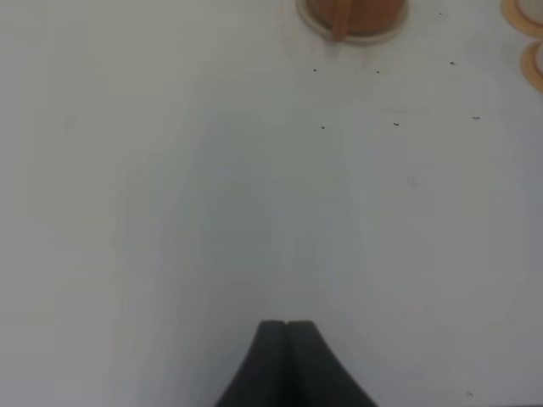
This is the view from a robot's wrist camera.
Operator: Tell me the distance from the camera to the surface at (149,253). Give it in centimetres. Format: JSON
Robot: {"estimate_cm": 35.5}
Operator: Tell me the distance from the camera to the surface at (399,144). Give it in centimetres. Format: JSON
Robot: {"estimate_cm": 40.8}
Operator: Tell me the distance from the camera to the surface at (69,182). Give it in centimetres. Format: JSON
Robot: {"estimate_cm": 38.3}
